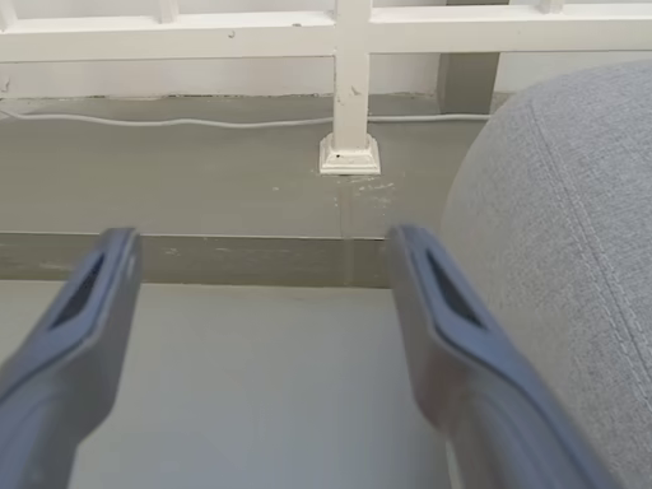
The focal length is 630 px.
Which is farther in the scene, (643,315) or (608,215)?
(608,215)

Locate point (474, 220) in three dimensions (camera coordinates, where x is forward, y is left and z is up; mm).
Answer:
(404, -91, 15)

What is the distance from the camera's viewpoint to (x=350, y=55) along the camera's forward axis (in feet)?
2.181

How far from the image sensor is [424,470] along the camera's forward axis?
55.0 centimetres

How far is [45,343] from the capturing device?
8.0 centimetres

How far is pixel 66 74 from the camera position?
914 millimetres

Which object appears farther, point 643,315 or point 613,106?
point 613,106

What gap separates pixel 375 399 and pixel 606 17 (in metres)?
0.438

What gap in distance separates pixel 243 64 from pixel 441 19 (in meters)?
0.348

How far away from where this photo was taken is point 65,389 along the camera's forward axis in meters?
0.076

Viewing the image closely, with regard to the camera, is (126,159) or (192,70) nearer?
(126,159)

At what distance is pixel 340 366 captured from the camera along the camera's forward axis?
626mm

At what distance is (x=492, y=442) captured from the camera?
76mm

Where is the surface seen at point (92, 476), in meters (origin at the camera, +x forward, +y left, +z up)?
(0.533, 0.203, -0.202)

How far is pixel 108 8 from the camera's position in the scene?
0.864 m

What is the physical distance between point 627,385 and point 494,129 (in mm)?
213

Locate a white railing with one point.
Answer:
(343, 31)

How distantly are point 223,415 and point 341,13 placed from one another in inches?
16.33

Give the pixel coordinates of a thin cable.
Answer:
(140, 124)
